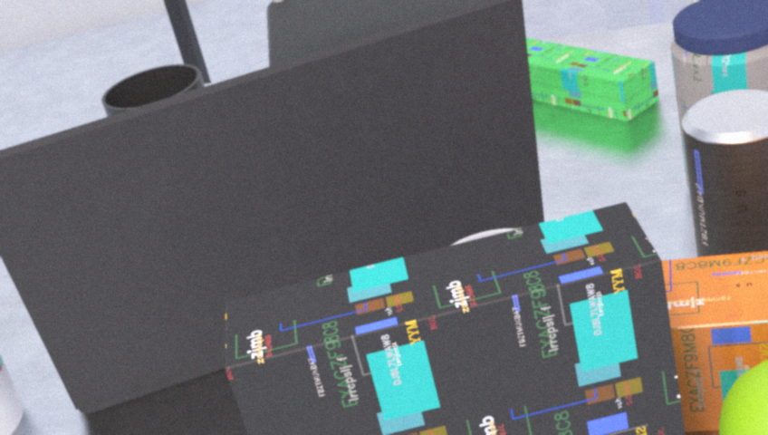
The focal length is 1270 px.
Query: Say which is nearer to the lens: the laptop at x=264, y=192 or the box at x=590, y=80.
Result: The laptop.
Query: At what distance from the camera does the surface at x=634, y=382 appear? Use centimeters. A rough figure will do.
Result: 62 centimetres.
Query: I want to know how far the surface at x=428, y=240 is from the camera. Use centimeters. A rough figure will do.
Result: 86 centimetres.
